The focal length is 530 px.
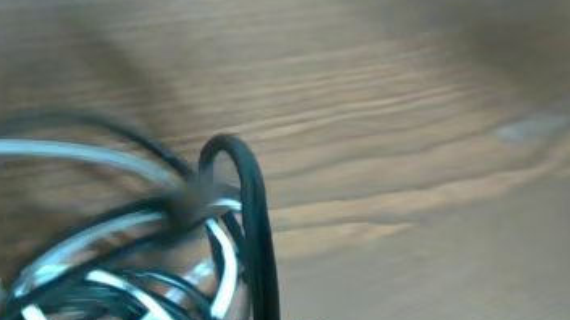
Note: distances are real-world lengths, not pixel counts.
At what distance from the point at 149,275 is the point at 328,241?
112 mm

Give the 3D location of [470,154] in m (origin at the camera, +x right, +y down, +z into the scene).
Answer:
(0.134, -0.004, 0.385)

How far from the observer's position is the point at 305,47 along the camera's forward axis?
0.353m

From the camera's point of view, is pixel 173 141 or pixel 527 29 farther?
pixel 527 29

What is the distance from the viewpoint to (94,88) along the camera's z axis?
0.962 ft

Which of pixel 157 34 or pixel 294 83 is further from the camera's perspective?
pixel 294 83

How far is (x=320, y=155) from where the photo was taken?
338 millimetres

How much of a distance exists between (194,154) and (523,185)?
0.821 ft

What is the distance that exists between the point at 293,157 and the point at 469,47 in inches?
7.07

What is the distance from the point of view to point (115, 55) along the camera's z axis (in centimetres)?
30.2

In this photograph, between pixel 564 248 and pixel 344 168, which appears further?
pixel 564 248

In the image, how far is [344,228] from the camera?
332 millimetres

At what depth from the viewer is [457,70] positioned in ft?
1.310

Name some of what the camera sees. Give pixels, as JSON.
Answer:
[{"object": "black cord", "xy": [244, 227]}]

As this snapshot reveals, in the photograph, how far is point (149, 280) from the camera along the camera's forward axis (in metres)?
0.276

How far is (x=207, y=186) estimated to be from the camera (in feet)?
0.990

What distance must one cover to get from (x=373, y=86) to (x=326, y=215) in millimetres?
100

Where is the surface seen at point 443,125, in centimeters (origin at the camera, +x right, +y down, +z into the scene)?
(11.4, -2.5, 38.2)
